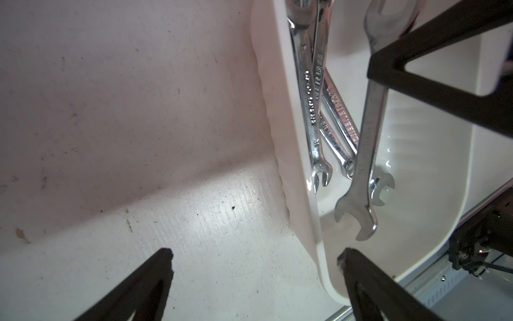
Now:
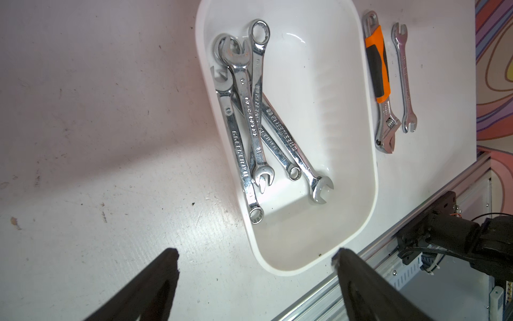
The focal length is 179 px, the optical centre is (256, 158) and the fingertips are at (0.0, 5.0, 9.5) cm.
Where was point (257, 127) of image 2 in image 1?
[316, 111]
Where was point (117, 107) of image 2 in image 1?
[139, 84]
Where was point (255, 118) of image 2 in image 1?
[315, 99]
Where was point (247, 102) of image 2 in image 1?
[307, 78]
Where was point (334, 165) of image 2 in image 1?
[398, 159]
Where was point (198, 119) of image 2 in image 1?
[241, 100]
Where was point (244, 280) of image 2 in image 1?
[286, 291]
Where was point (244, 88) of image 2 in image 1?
[304, 57]
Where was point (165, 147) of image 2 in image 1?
[200, 137]
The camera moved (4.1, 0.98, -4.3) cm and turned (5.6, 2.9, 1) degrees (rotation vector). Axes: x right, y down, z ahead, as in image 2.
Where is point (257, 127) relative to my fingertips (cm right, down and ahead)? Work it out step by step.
Same point in image 1: (316, 111)
Lens distortion: small
Without the rotation = (316, 111) rotated by (-5.6, -2.9, -1) degrees = (304, 129)
Shift in x = 304 - 257 = 47 px
Pixels from centre = 304 - 256 = 48 px
Depth = (focal length × move right - pixels from centre × move ahead) / shift = (179 × 4.1 - 48 × (-4.3)) / 47 = (733.9 - (-206.4)) / 47 = 940.3 / 47 = 20.0 cm
Right of the camera ≈ 0.1 cm
Down from the camera ≈ -3.2 cm
Offset = (right, down, depth) - fingertips = (0.1, -3.2, 20.0) - (0.0, 5.0, 9.5) = (0.1, -8.2, 10.5) cm
Is that point where the fingertips would close? no
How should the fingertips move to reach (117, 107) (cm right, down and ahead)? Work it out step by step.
Same point in image 1: (139, 84)
Lens distortion: small
Without the rotation = (139, 84) rotated by (-5.6, -2.9, -1) degrees = (129, 104)
Shift in x = 129 - 117 = 12 px
Pixels from centre = 129 - 256 = -127 px
Depth = (focal length × move right - pixels from centre × move ahead) / shift = (179 × 4.1 - (-127) × (-4.3)) / 12 = (733.9 - 546.1) / 12 = 187.8 / 12 = 15.7 cm
Right of the camera ≈ -12.2 cm
Down from the camera ≈ -4.1 cm
Offset = (right, down, depth) - fingertips = (-12.2, -4.1, 15.7) - (0.0, 5.0, 9.5) = (-12.2, -9.1, 6.2) cm
Is that point where the fingertips would close? no
